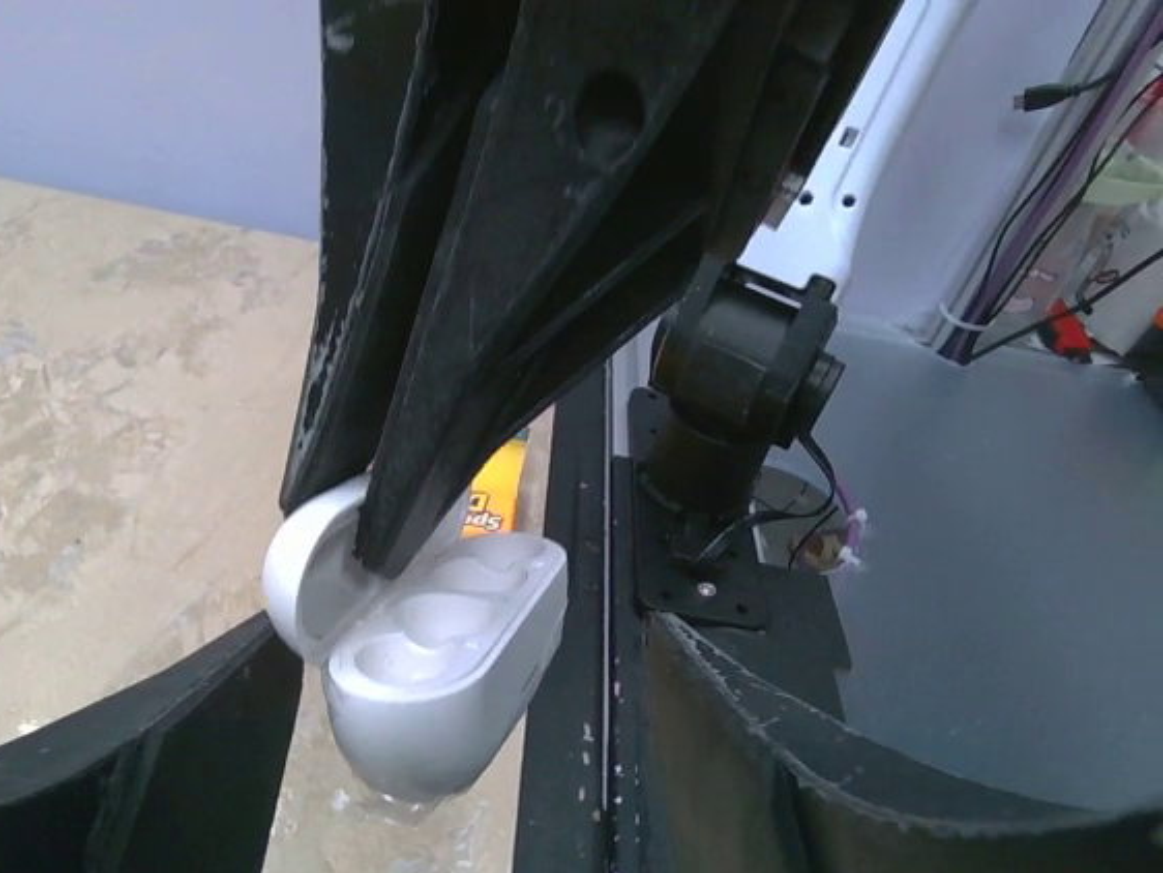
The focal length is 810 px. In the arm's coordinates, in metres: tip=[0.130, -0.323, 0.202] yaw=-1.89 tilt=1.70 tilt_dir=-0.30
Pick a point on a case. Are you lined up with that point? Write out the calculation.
Case: pixel (439, 658)
Spot straight below the gripper: (469, 636)
Offset right in the image ≈ -0.005 m
Offset up in the image ≈ -0.021 m
Image right, in the arm's axes = (cos(yaw), sin(yaw)) = (cos(-1.89), sin(-1.89)) = (-0.314, -0.949)
Image up, in the arm's axes = (-sin(yaw), cos(yaw)) = (0.949, -0.314)
Move = offset right × image right + offset up × image up = -0.005 × (-0.314, -0.949) + (-0.021) × (0.949, -0.314) = (-0.018, 0.011) m
Target = tip + move = (0.130, -0.323) + (-0.018, 0.011) = (0.112, -0.312) m
Distance to move = √((-0.018)² + 0.011²) = 0.021 m
Lined up (within 0.02 m)? 0.021 ≥ 0.02, so no
